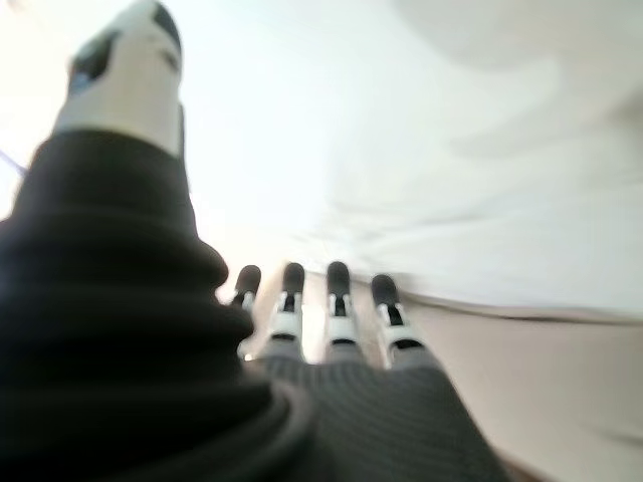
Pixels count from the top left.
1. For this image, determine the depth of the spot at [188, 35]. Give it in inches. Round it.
Roughly 16 inches.
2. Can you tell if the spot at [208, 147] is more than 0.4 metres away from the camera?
yes
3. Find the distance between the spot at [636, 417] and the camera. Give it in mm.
436 millimetres.
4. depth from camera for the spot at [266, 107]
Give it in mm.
Its depth is about 463 millimetres.
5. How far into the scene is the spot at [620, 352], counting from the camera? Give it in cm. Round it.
It's about 44 centimetres away.
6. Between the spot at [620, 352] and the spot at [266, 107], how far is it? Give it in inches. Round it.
It comes to 24 inches.
